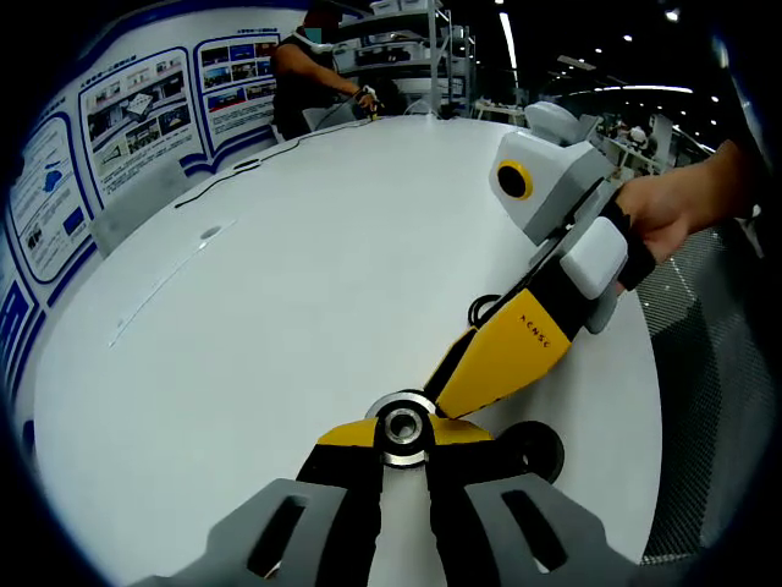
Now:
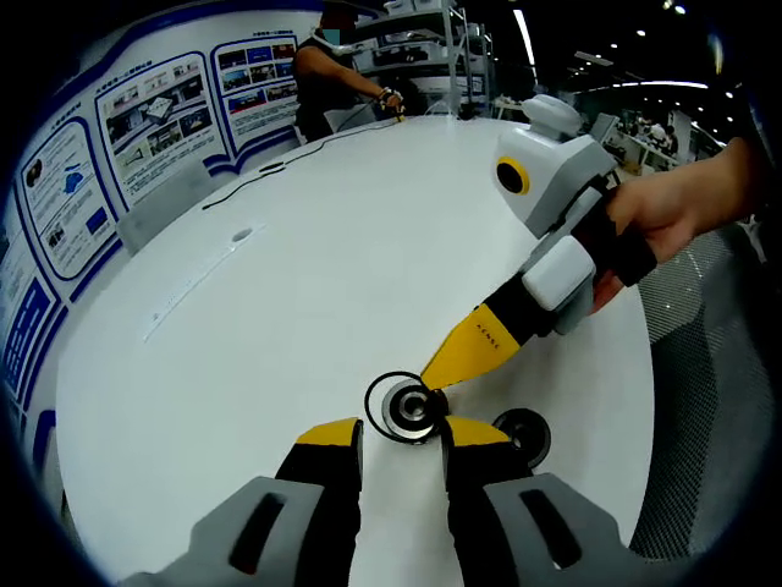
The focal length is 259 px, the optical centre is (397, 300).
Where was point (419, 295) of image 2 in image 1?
[402, 294]
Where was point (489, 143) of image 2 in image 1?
[473, 144]
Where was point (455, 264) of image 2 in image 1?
[441, 260]
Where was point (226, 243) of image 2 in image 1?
[196, 240]
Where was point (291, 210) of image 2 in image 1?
[263, 206]
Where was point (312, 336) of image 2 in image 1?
[281, 342]
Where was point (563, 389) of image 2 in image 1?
[569, 395]
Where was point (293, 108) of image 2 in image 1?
[271, 107]
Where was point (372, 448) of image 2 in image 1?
hidden
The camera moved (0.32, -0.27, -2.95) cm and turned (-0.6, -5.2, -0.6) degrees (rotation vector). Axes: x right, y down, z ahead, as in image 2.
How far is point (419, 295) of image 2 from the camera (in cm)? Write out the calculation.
Match in image 1: (402, 294)
Lens distortion: small
Without the rotation = (402, 294) rotated by (0.6, 5.2, 0.6) degrees = (426, 291)
Shift in x = 426 − 419 = 7 px, too small to triangulate
Depth by eye ≈ 24.5 cm
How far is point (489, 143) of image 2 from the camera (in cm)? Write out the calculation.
Match in image 1: (473, 144)
Lens distortion: too large to triangulate
Depth by eye ≈ 68.4 cm
